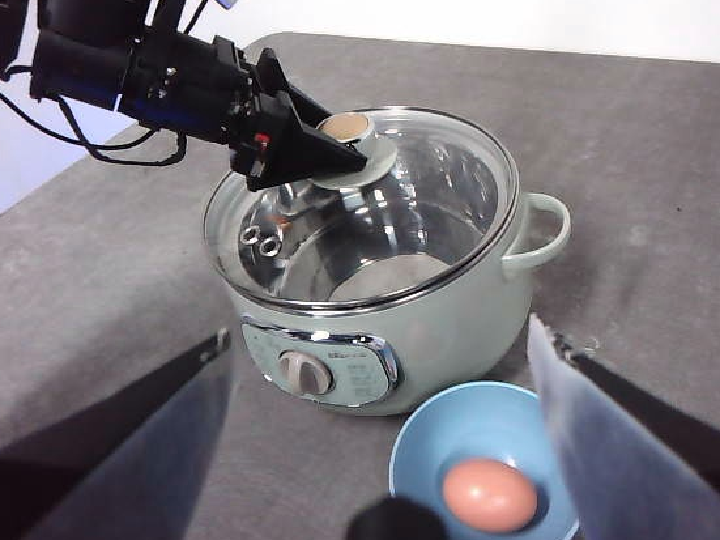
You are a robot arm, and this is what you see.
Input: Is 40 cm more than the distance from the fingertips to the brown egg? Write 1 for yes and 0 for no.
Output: 1
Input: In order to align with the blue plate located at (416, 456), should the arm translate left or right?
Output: Right.
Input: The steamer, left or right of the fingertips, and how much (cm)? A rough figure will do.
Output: 6 cm right.
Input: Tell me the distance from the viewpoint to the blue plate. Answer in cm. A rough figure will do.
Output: 39 cm.
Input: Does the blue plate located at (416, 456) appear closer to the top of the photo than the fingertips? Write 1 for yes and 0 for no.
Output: 0.
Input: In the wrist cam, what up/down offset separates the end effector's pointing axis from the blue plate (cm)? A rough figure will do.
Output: 20 cm down.
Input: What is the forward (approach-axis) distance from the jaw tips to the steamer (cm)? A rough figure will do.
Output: 23 cm.
